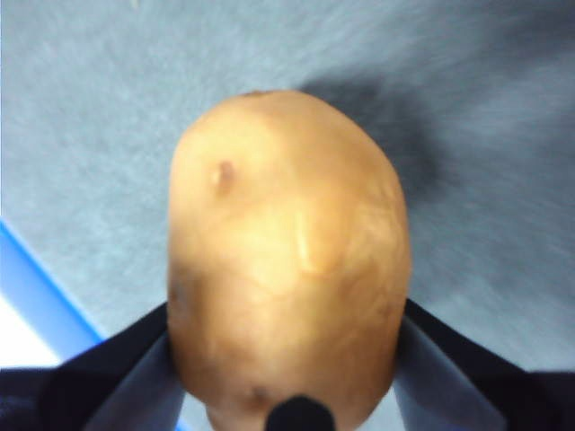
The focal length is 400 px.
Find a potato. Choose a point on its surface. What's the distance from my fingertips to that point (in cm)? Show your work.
Where the fingertips would meet: at (294, 292), depth ≈ 13.4 cm
Potato: at (288, 260), depth ≈ 7.1 cm
Forward = object depth − fingertip depth = 7.1 − 13.4 = -6.3 cm
Right of the fingertips ≈ -0.1 cm
Down from the fingertips ≈ -1.8 cm
Distance = √(forward² + right² + down²) = √((-6.3)² + (-0.1)² + (-1.8)²) = 6.6 cm
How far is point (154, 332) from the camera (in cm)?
9.4
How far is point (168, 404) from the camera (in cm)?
9.9
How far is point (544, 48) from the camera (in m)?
0.118
